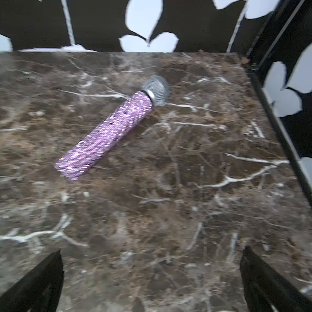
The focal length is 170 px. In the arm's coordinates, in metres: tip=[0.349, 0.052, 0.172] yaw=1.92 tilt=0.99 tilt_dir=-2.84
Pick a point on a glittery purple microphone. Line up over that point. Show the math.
Glittery purple microphone: pixel (106, 135)
Where the gripper would land: (140, 265)
Gap right in the image ≈ -0.059 m
Gap up in the image ≈ 0.160 m
Image right, in the arm's axes = (cos(yaw), sin(yaw)) = (cos(1.92), sin(1.92)) = (-0.342, 0.940)
Image up, in the arm's axes = (-sin(yaw), cos(yaw)) = (-0.940, -0.342)
Move = gap right × image right + gap up × image up = -0.059 × (-0.342, 0.940) + 0.160 × (-0.940, -0.342) = (-0.130, -0.110) m
Goal = tip + move = (0.349, 0.052) + (-0.130, -0.110) = (0.219, -0.058) m
Length of the move = √((-0.130)² + (-0.110)²) = 0.170 m
Lined up to begin with (within 0.02 m)? 0.170 ≥ 0.02, so no
